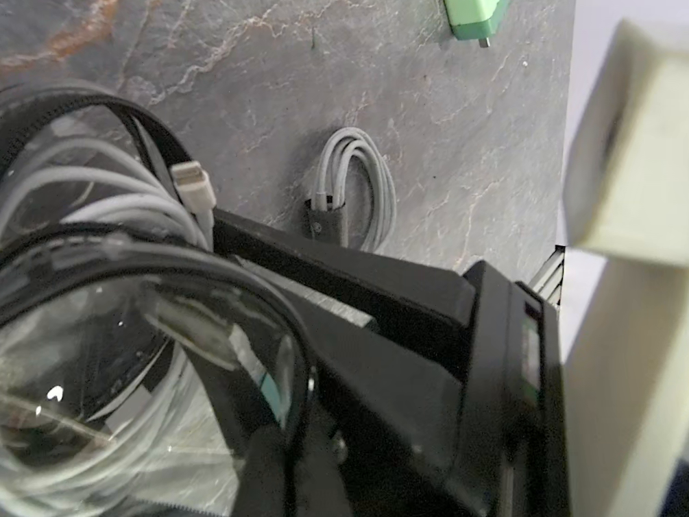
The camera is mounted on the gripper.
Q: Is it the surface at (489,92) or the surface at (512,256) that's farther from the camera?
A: The surface at (512,256)
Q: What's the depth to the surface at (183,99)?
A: 6.0 inches
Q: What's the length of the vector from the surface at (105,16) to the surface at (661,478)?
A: 6.1 inches
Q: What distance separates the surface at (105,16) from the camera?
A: 4.8 inches
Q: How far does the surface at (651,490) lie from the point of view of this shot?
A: 3.0 inches
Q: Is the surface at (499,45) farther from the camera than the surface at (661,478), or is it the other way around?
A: The surface at (499,45)
